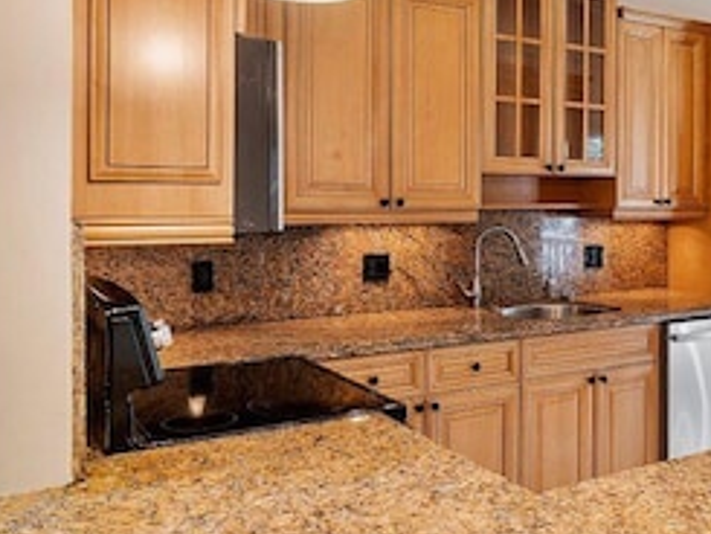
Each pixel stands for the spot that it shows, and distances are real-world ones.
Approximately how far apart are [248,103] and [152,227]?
0.35 metres

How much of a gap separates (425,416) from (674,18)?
242 centimetres

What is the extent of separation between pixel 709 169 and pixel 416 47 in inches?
71.2

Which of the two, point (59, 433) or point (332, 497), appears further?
point (59, 433)

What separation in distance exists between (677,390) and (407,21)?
2.01 metres

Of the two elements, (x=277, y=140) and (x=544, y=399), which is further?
(x=544, y=399)

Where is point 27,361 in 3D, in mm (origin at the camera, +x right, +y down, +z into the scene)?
(-466, 132, 1340)

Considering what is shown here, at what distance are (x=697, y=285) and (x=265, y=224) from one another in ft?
9.49

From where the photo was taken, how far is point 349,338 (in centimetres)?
294

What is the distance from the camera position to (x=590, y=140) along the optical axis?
3.61 m

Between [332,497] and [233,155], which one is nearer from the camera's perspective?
[332,497]

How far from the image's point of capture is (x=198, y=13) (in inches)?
70.9

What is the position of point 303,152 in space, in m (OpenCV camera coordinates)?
(-0.17, -0.44, 3.10)

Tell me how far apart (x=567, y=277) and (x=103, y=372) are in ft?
9.09

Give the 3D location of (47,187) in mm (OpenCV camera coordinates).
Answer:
(-446, -128, 1332)

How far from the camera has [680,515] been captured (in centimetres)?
98

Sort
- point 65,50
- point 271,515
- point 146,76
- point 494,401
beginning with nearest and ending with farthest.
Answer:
point 271,515 < point 65,50 < point 146,76 < point 494,401

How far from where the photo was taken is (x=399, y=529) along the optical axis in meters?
1.01

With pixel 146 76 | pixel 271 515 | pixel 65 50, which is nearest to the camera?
pixel 271 515

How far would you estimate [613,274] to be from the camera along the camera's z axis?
411 centimetres

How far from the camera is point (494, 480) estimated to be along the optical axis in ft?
3.87

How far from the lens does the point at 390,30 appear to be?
319 cm

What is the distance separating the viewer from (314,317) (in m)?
3.46
